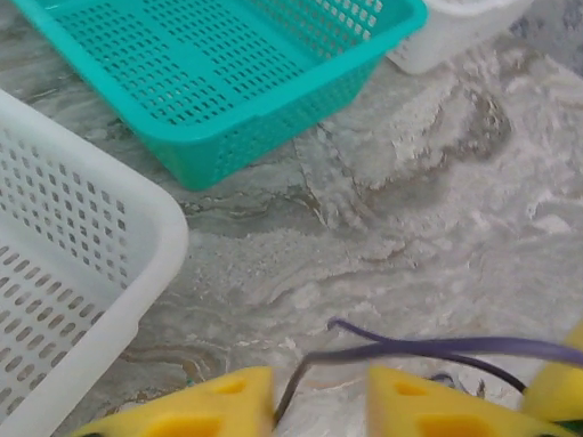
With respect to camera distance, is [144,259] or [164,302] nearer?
[144,259]

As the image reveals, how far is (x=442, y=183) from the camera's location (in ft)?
1.299

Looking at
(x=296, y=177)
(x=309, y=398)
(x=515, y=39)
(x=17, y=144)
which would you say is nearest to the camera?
(x=17, y=144)

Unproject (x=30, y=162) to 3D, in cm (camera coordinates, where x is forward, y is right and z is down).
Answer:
(26.2, -15.0, -3.2)

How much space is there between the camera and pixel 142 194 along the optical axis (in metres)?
0.229

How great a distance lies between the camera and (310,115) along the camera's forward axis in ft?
1.240

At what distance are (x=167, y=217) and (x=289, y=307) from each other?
127 mm

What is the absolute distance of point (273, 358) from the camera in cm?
29.5

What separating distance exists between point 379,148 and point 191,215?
18.1cm

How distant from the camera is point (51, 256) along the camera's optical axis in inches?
12.27

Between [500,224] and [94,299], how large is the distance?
324mm

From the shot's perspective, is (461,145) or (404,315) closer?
(404,315)

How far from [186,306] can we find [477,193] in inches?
10.49

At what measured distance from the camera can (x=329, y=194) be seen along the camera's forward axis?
37.6cm

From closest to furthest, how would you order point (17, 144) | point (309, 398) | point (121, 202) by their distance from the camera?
point (121, 202) → point (17, 144) → point (309, 398)

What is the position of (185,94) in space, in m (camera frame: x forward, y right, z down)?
(0.419, -0.098, -0.115)

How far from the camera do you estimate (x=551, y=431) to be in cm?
6.2

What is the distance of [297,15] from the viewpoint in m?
0.457

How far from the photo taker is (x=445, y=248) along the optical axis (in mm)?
358

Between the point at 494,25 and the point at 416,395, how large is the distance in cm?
51.5

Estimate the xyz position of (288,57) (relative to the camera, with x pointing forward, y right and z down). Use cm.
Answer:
(46.5, -0.3, -16.6)

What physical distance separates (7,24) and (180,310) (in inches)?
14.04

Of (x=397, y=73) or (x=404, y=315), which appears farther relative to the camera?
(x=397, y=73)
